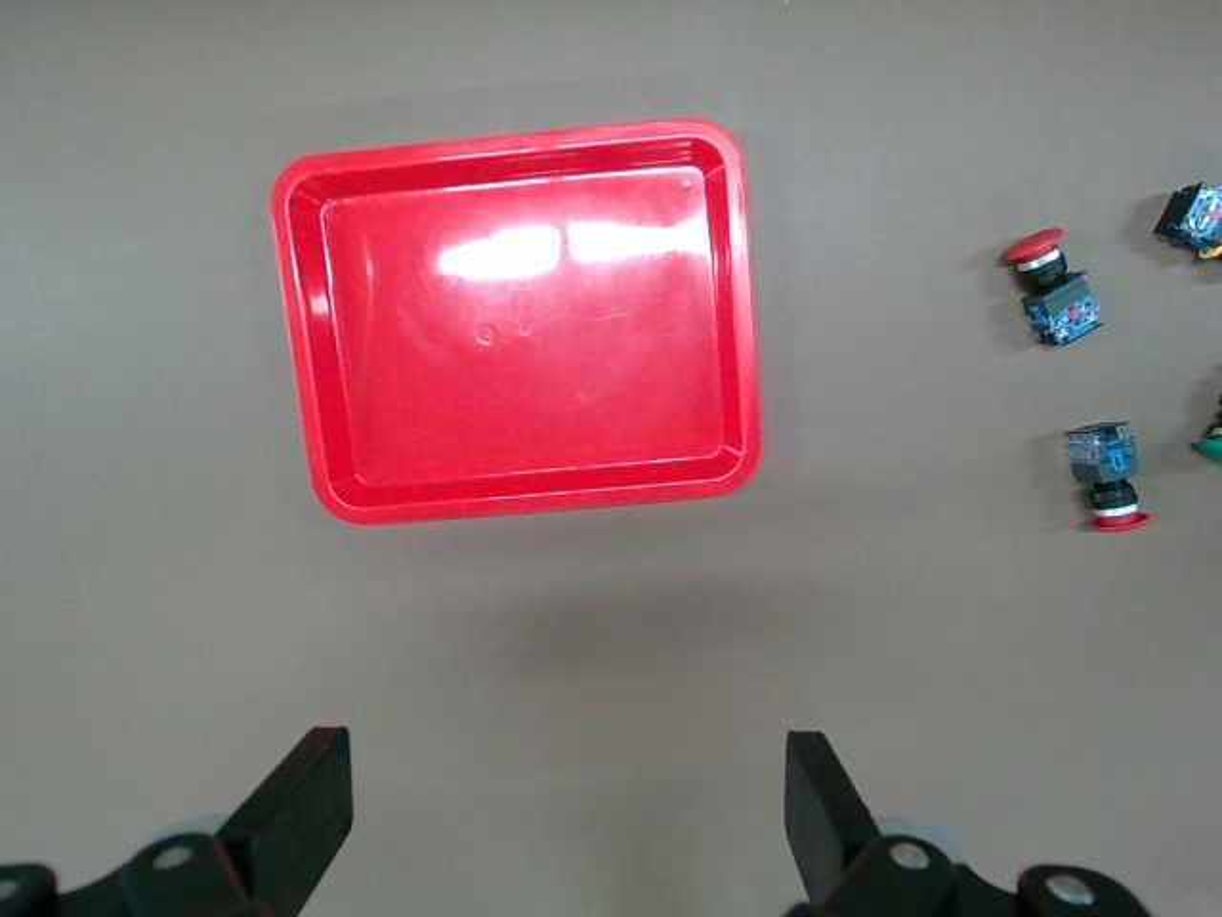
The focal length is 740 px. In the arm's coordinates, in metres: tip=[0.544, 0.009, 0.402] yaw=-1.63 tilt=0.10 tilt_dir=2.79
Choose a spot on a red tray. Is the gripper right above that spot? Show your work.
Red tray: pixel (518, 316)
Going straight down, the gripper lands at: (619, 451)
Gap right in the picture ~ -0.073 m
Gap up in the picture ~ 0.103 m
Picture right, in the arm's axes = (cos(yaw), sin(yaw)) = (cos(-1.63), sin(-1.63)) = (-0.059, -0.998)
Picture up, in the arm's axes = (-sin(yaw), cos(yaw)) = (0.998, -0.059)
Move = gap right * picture right + gap up * picture up = -0.073 * (-0.059, -0.998) + 0.103 * (0.998, -0.059) = (0.107, 0.067) m
Target = tip + move = (0.544, 0.009) + (0.107, 0.067) = (0.651, 0.076) m
Length of the move = sqrt(0.107**2 + 0.067**2) = 0.126 m
Lined up (within 0.02 m)? 0.126 >= 0.02, so no
